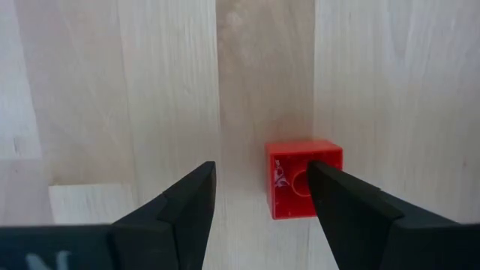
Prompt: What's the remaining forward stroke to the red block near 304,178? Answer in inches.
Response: 0.2 in.

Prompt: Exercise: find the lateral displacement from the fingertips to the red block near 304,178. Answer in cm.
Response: Right by 2.1 cm.

